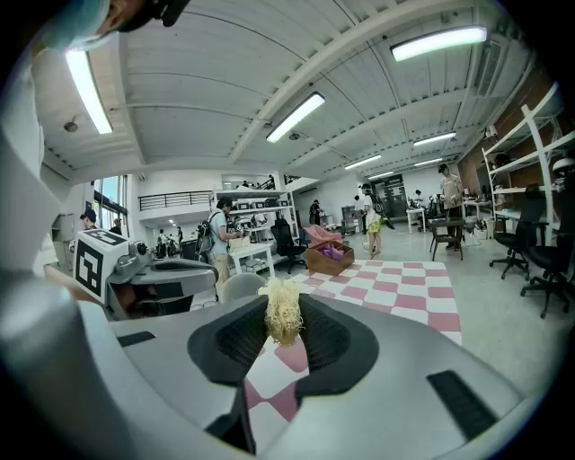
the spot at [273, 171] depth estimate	390.7 cm.
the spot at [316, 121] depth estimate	227.2 cm.
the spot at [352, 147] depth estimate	344.1 cm.
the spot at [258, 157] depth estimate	344.1 cm.
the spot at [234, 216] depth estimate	294.2 cm.
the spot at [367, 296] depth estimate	35.5 cm.
